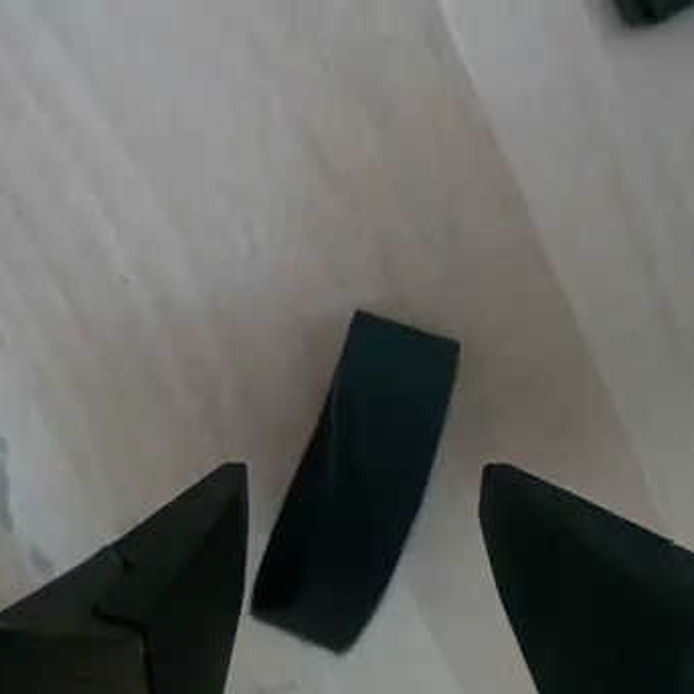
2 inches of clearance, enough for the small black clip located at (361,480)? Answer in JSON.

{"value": true}

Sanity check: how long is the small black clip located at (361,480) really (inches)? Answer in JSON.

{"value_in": 2.2}

